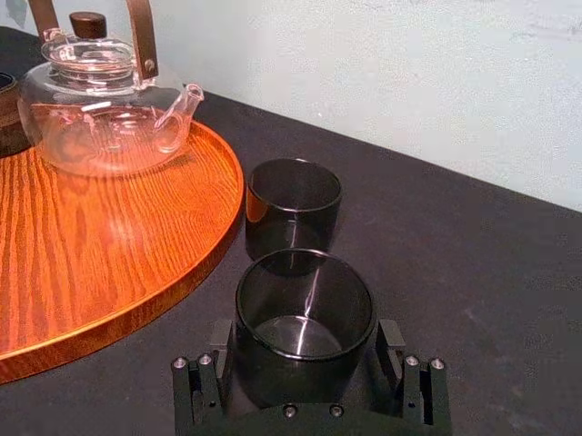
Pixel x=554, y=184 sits 0.370m from the camera.
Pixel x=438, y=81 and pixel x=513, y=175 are 0.130m apart.
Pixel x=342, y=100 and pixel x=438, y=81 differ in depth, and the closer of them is pixel x=438, y=81.
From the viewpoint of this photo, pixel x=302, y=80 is 0.450m away.
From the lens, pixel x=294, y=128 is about 0.449m away.
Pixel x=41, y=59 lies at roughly 0.566m from the camera.
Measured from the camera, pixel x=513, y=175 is 0.384m away.
